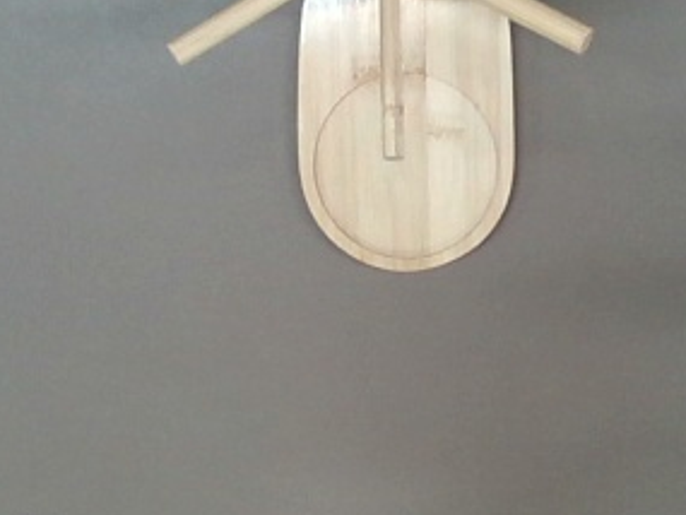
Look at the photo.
Query: Estimate depth: pixel (8,345).
a: 66.8 cm b: 110.9 cm
Result: a
Query: How long would a straight line from pixel (321,362) to pixel (528,13) be?
a: 37.7 cm b: 62.8 cm c: 104.6 cm
Result: a
Query: which is nearer, pixel (528,13) or pixel (516,184)
a: pixel (528,13) b: pixel (516,184)
Result: a
Query: Can you estimate how far pixel (8,345) is from pixel (30,304)?
a: 5.6 cm b: 9.0 cm c: 14.5 cm d: 3.5 cm
Result: d
Query: How far is pixel (73,80) from me, looking through this camera?
a: 31.2 cm b: 123.0 cm c: 62.0 cm
Result: c
Query: Report the point-to-point distance between pixel (73,80) and pixel (516,184).
a: 57.4 cm b: 213.2 cm c: 110.6 cm d: 29.8 cm
Result: d
Query: Checking: how far is pixel (30,304) from my camera right now?
a: 33.2 cm b: 65.9 cm
Result: b
Query: Along the viewing direction, how far away is pixel (448,362)?
a: 63.4 cm b: 22.4 cm c: 37.7 cm d: 13.3 cm
Result: a
